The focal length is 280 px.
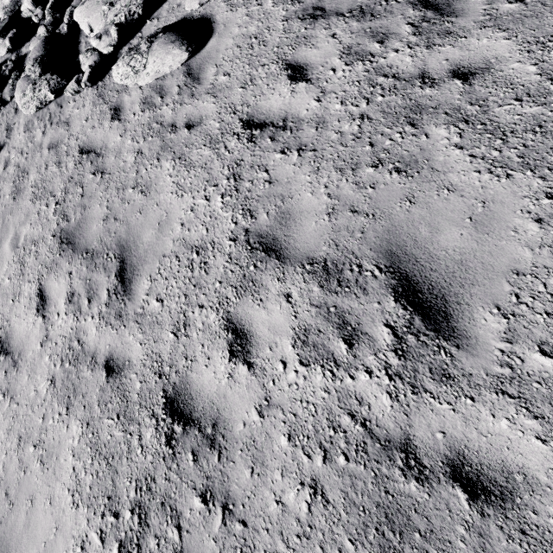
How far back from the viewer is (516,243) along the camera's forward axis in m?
2.46

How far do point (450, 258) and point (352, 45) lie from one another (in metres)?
3.59

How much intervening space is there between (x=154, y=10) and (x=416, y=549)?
34.3 ft

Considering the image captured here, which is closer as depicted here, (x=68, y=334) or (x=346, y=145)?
(x=346, y=145)

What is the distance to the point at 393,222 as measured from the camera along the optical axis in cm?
295

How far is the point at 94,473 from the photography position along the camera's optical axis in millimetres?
3248

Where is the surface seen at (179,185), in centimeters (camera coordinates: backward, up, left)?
(-452, 149, 159)

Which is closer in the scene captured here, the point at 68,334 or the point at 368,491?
the point at 368,491

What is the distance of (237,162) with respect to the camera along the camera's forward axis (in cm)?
419

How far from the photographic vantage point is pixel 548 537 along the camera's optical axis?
70.7 inches

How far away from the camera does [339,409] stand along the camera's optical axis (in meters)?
2.54

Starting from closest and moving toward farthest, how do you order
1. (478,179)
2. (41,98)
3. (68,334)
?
(478,179)
(68,334)
(41,98)

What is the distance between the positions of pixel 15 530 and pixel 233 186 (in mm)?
5211

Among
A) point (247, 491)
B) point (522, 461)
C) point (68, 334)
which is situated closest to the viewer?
point (522, 461)

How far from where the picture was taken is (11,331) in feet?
16.5

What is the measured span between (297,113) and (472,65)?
7.10ft

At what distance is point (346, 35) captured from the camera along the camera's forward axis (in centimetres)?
418

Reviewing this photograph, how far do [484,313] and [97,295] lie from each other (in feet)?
16.7

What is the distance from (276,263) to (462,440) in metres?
2.33

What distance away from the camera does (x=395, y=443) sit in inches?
90.1

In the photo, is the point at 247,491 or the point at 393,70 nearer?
the point at 247,491

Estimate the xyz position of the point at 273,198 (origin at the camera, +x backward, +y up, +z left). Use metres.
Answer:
(-3.67, 1.04, 0.04)

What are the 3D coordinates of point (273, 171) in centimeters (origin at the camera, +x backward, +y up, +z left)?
(-385, 146, 4)
